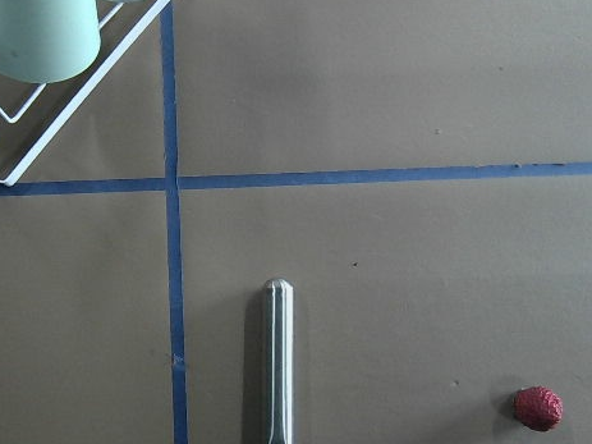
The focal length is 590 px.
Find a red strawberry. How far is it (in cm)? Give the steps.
Pixel: (538, 407)
Opposite edges: (538, 387), (538, 430)
Apparent size = 430 - 387 = 43 px
True size ~ 3.0 cm
Depth = focal length * true size / apparent size = 590 * 3.0 / 43 = 41.2 cm
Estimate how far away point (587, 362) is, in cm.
44.5
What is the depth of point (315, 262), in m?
0.447
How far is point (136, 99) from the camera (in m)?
0.455
